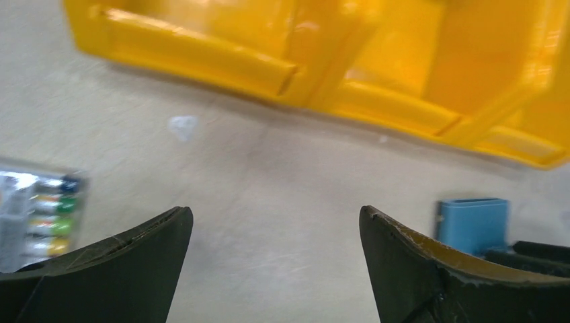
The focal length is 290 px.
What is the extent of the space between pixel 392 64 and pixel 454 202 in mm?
135

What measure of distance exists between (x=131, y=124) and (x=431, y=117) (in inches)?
7.56

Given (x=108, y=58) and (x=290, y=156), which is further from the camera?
(x=290, y=156)

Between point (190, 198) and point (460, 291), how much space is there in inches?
6.50

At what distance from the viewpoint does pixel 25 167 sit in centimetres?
16.1

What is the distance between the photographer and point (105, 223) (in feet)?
0.582

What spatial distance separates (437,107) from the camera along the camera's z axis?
0.621ft

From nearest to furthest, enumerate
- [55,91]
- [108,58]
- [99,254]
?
[99,254] < [108,58] < [55,91]

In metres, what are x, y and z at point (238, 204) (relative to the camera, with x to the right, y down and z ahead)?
(-0.035, 0.028, 0.202)

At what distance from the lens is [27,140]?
159 millimetres

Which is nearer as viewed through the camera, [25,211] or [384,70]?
[25,211]

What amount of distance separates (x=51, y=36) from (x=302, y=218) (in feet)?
0.621

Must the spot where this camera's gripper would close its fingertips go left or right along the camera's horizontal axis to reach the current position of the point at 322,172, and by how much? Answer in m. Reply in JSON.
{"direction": "right", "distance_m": 0.033}

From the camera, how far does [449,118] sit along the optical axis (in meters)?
0.194

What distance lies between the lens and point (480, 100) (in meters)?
0.186

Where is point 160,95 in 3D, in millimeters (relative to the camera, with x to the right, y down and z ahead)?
(-80, -42, 177)

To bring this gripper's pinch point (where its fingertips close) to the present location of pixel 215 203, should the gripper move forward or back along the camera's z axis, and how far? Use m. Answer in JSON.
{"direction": "forward", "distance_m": 0.049}

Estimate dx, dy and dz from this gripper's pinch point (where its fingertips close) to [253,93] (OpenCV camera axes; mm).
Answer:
(-13, -65, 17)

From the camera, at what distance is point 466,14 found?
0.208m

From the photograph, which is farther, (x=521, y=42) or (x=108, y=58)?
(x=521, y=42)

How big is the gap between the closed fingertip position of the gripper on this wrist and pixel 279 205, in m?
0.064

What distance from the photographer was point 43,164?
16.3 cm

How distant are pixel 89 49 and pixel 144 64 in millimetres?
24

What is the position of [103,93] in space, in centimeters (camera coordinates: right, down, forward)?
(-10.9, -4.1, 16.7)

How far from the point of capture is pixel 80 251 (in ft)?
0.281

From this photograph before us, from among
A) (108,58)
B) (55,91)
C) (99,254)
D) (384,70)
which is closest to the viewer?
(99,254)

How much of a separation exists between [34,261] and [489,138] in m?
0.305
